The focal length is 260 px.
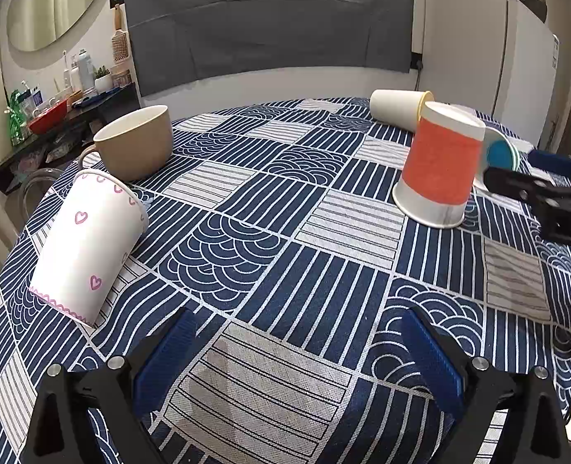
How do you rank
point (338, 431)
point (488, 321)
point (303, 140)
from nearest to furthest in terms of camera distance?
point (338, 431)
point (488, 321)
point (303, 140)

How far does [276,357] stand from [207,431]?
0.06m

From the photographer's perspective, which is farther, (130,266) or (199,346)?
(130,266)

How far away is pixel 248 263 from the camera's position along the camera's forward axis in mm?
171

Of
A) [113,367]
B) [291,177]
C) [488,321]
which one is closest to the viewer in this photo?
[113,367]

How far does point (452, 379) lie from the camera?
59 mm

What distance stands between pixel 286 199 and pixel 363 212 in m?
0.07

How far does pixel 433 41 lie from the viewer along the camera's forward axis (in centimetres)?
76.5

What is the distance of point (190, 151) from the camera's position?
12.19 inches

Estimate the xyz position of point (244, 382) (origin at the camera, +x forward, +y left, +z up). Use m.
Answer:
(0.112, 0.021, -0.076)

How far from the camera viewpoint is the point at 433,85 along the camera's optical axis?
0.89 m

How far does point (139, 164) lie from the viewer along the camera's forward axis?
246mm

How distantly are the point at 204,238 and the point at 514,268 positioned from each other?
10.33 inches

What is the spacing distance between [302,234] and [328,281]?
0.04m

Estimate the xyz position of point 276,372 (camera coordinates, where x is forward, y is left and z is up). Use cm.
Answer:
(11.6, 0.5, -7.1)

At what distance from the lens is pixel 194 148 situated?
31.5cm

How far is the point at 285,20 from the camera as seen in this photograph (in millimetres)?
705

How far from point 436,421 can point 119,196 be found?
22.9 centimetres

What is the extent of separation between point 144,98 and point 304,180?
3.014ft

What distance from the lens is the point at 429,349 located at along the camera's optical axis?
0.08 metres

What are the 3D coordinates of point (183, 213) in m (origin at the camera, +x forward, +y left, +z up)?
(0.214, 0.091, 0.017)

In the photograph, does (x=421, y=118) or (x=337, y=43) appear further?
(x=337, y=43)

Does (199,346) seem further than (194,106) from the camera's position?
No
